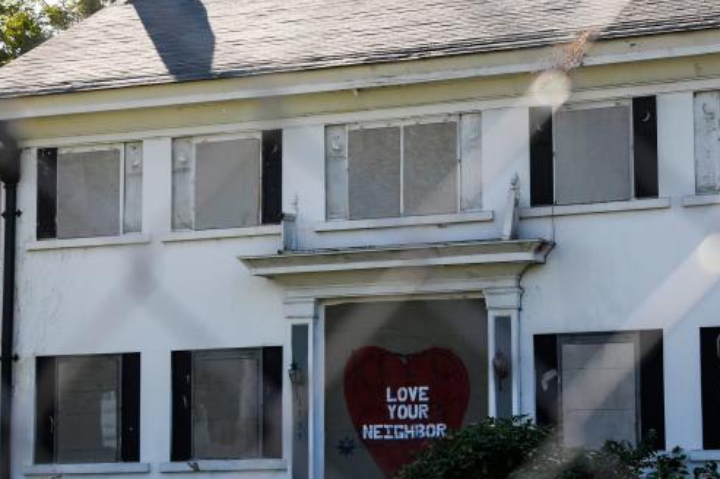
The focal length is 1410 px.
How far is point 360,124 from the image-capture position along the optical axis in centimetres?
1628

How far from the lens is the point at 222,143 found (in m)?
16.8

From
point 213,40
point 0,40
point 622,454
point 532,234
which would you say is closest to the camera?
point 622,454

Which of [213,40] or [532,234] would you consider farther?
[213,40]

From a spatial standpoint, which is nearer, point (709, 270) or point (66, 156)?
point (709, 270)

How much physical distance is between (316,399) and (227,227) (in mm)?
2309

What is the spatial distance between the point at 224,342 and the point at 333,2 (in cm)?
517

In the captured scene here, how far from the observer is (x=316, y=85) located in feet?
52.5

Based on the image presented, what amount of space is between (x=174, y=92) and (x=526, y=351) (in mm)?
5010

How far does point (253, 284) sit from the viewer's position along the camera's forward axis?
16.3 meters

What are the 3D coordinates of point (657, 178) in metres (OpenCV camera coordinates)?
(3.16, -0.65, 14.91)

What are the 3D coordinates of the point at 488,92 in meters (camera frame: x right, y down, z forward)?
(1.42, -1.62, 15.70)

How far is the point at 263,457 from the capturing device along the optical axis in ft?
52.3

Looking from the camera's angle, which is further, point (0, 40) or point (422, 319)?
point (0, 40)

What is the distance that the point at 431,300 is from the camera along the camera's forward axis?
1582 centimetres

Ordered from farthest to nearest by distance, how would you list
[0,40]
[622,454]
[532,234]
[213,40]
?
[0,40] > [213,40] > [532,234] > [622,454]

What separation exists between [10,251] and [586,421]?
24.0 ft

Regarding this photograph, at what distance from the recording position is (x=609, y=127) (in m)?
15.3

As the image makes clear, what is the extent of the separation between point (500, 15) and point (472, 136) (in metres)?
1.68

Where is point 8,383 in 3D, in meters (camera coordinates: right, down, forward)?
(-4.21, 1.73, 17.14)

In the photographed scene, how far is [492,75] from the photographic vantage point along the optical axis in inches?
601

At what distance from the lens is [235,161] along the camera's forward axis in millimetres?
16734

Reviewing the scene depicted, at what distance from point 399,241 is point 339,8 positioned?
13.4 ft
